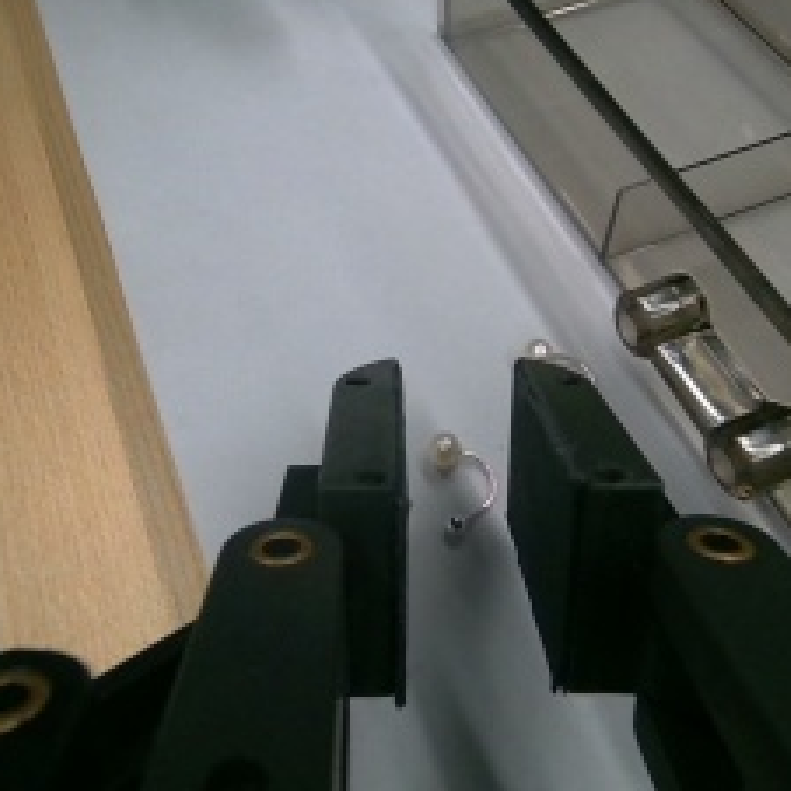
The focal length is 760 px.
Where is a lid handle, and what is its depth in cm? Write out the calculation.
Location: (708, 386)
Edges: (648, 284), (781, 481)
Apparent size = √((781 − 648)² + (481 − 284)²) = 238 px
Physical size ≈ 3.4 cm
Depth = focal length × physical size ÷ apparent size = 760 × 3.4 ÷ 238 = 10.9 cm
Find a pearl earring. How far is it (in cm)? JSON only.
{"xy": [446, 449], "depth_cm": 12.2}
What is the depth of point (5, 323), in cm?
16.3
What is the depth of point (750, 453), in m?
0.10
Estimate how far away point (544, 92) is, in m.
0.15
